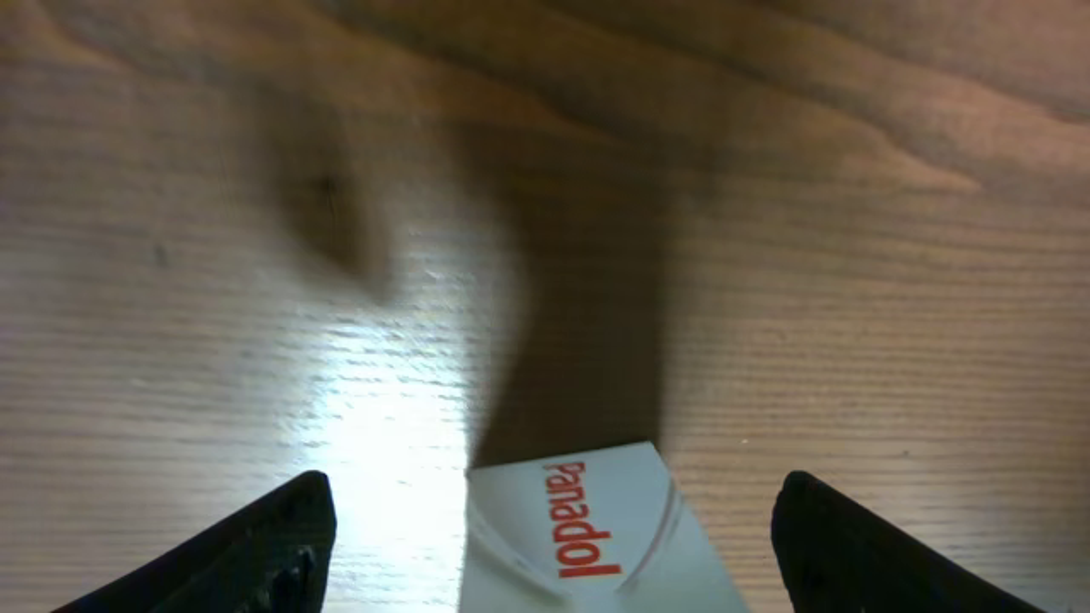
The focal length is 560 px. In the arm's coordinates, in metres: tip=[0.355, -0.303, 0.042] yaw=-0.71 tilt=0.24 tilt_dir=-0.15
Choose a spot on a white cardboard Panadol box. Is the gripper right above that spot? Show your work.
White cardboard Panadol box: pixel (588, 538)
Spot straight below the gripper: (505, 375)
Gap right in the image: about 0.011 m
Gap up in the image: about -0.019 m
Image right, in the arm's axes = (cos(yaw), sin(yaw)) = (cos(-0.71), sin(-0.71)) = (0.758, -0.652)
Image up, in the arm's axes = (-sin(yaw), cos(yaw)) = (0.652, 0.758)
Move = gap right * image right + gap up * image up = 0.011 * (0.758, -0.652) + (-0.019) * (0.652, 0.758) = (-0.004, -0.022) m
New position = tip + move = (0.355, -0.303) + (-0.004, -0.022) = (0.351, -0.325) m
Distance to move = sqrt((-0.004)^2 + (-0.022)^2) = 0.022 m
Lined up (within 0.02 m)? 0.022 >= 0.02, so no
